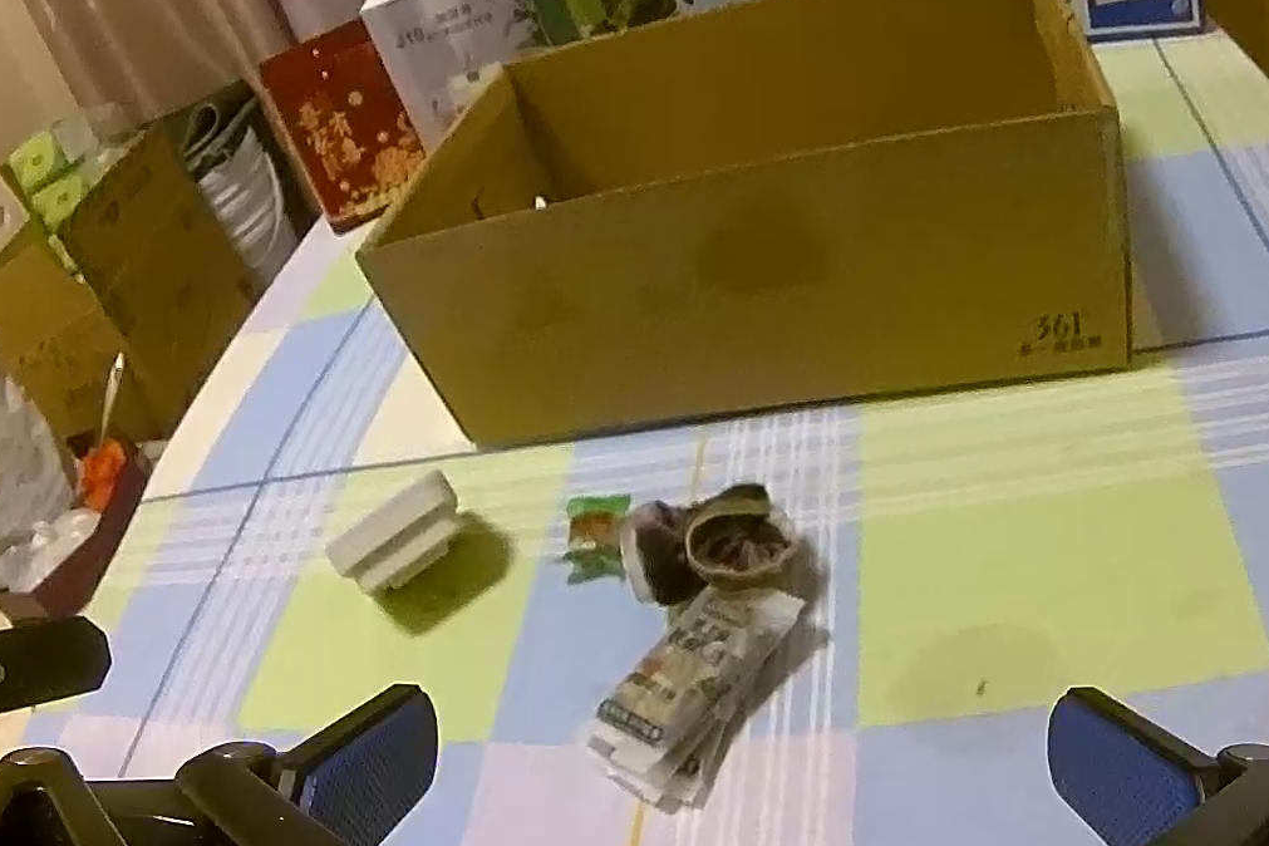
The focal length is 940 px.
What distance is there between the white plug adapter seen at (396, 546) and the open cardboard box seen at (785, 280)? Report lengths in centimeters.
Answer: 20.3 cm.
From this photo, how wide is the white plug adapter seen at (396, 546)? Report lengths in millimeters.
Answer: 33 mm.
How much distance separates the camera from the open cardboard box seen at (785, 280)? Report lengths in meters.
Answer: 0.388 m.
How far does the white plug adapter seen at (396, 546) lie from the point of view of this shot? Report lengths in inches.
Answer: 15.3 in.
